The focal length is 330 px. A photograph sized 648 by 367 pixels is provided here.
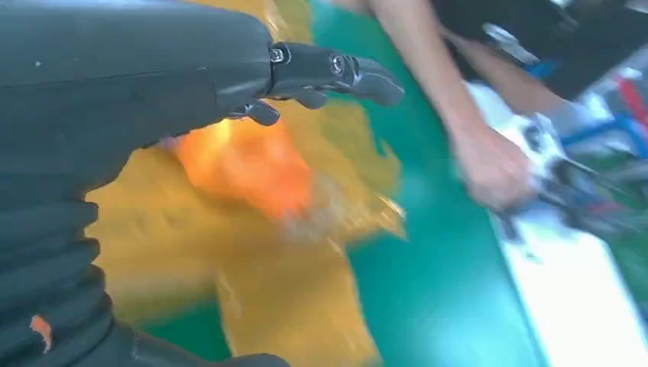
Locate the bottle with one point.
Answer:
(244,164)

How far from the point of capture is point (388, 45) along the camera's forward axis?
1.878 feet
